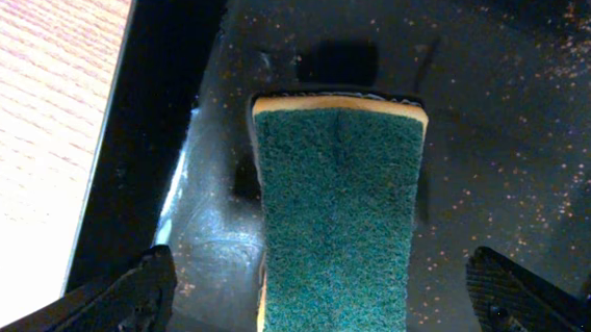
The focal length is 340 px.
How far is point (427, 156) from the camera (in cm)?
12.7
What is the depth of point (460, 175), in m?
0.128
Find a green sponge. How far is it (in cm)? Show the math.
Location: (340, 144)
Edges: (264, 213), (412, 213)
Apparent size = 412 - 264 = 148 px
Real size ≈ 4.6 cm
Depth = focal length · real size / apparent size = 340 · 4.6 / 148 = 10.6 cm
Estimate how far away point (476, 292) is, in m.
0.092
